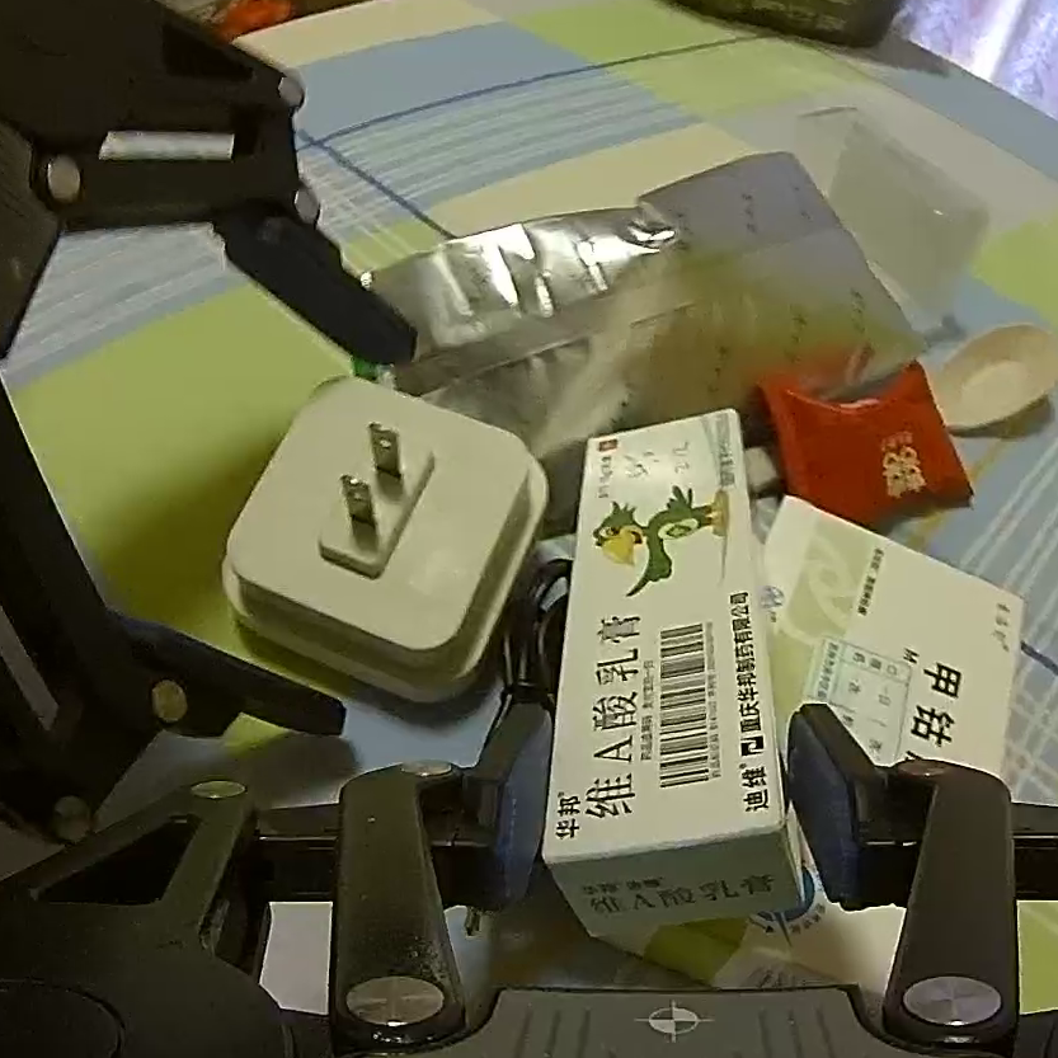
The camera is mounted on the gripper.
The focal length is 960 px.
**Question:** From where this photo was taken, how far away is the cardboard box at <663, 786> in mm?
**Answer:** 120mm

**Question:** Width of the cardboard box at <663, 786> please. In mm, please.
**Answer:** 30mm

